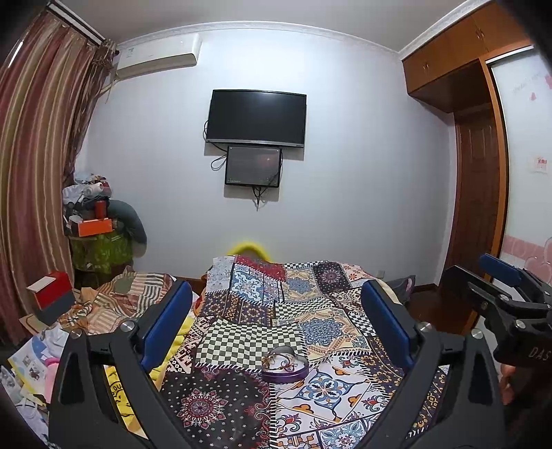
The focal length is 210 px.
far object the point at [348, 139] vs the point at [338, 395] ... point at [348, 139]
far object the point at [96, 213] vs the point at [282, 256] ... point at [282, 256]
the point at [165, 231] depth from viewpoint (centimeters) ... 156
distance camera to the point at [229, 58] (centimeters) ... 137
